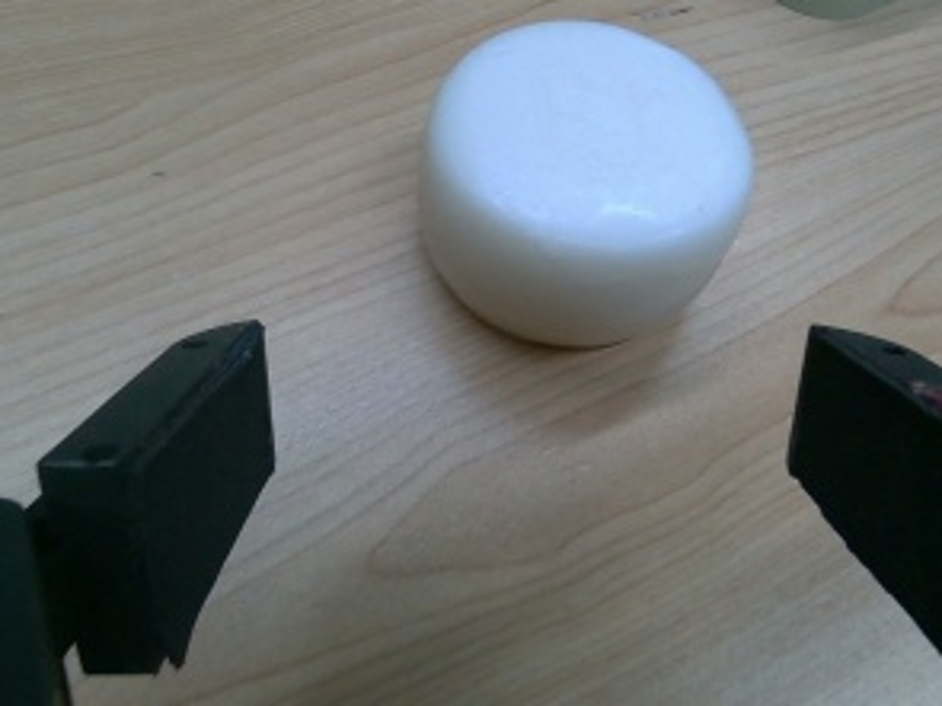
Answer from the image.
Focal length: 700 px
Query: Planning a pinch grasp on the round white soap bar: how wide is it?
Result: From the image, the width of the round white soap bar is estimated at 2.4 in.
